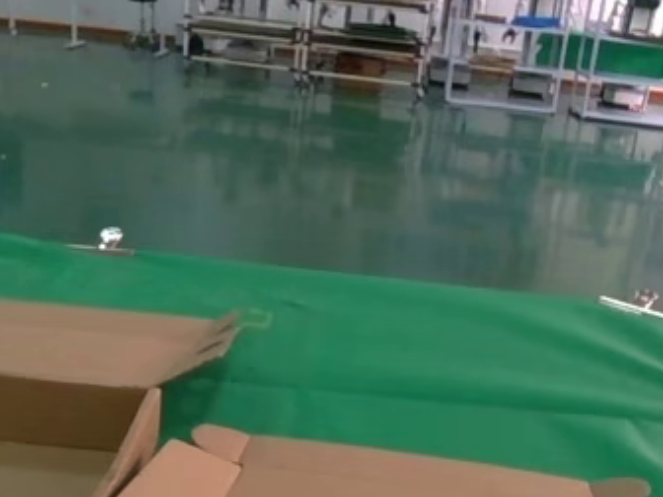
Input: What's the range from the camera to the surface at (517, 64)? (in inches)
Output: 226.2 inches
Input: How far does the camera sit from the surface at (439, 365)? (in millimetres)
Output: 671 millimetres
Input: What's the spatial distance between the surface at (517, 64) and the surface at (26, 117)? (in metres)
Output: 3.453 metres
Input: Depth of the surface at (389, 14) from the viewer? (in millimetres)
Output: 5560 millimetres
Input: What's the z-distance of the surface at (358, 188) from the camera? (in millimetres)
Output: 3723 millimetres
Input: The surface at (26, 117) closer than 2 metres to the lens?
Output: no
